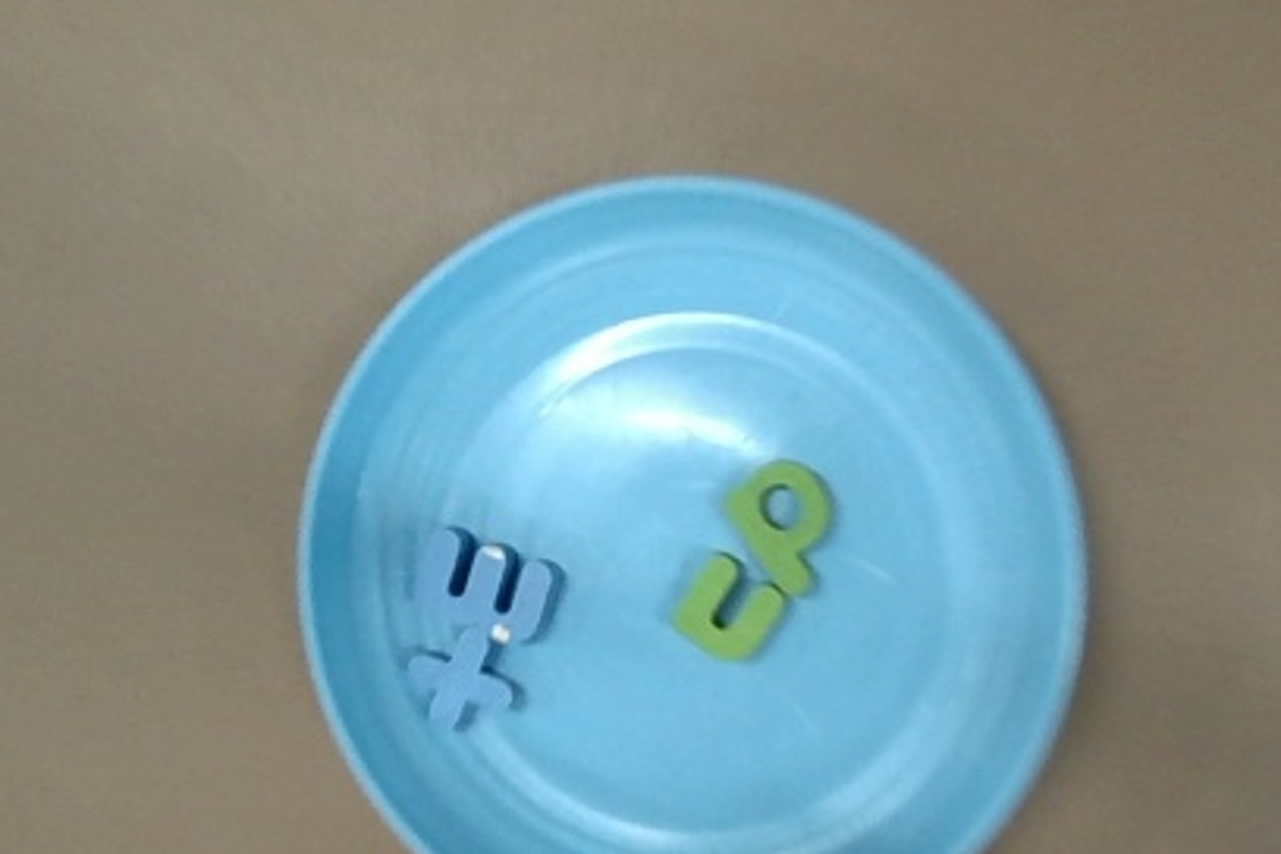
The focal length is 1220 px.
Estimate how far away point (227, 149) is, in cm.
34.5
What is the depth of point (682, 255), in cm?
31.5
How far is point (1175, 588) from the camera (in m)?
0.313
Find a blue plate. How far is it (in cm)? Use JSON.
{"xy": [695, 516], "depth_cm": 32.6}
